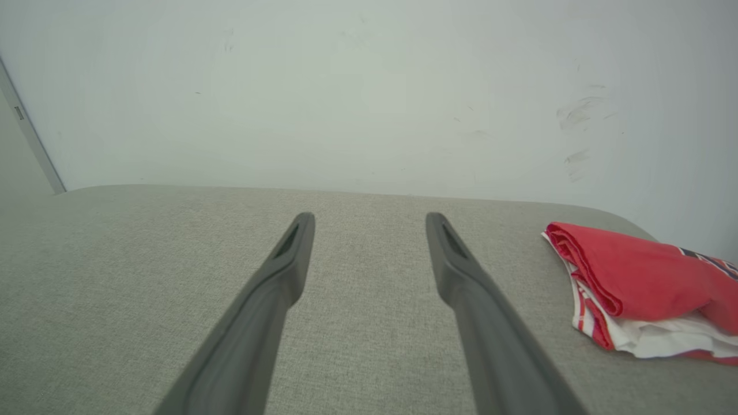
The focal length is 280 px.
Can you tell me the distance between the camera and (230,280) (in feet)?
0.954

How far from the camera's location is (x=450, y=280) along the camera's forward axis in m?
0.082

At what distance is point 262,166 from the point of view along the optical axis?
2.340 ft

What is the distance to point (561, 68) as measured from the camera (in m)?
0.527

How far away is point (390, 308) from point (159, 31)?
0.781 metres

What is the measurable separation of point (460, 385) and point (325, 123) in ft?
1.871

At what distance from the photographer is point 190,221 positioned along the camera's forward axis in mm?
407

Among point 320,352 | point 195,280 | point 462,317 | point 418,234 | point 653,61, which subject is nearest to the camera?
point 462,317

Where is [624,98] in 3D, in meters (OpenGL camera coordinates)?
(0.504, 0.206, -0.528)

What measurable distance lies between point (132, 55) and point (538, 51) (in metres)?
0.899

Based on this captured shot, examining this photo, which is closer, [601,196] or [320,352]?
[320,352]

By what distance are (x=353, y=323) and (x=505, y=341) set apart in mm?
197

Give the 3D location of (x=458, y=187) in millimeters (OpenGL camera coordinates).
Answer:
(216, 38, -658)

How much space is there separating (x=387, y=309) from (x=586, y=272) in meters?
0.188

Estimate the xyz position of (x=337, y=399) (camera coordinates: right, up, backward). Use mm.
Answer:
(-20, -135, -190)

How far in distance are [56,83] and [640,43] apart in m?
1.365

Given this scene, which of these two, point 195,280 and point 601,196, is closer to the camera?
point 195,280

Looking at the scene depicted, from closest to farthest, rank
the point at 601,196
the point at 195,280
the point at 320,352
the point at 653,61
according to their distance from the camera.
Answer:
the point at 320,352, the point at 195,280, the point at 653,61, the point at 601,196

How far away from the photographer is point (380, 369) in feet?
0.679

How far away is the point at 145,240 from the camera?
36.5 cm

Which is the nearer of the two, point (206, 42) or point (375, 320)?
point (375, 320)

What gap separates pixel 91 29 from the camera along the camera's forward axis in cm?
64.0

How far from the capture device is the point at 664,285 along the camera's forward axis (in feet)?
0.755
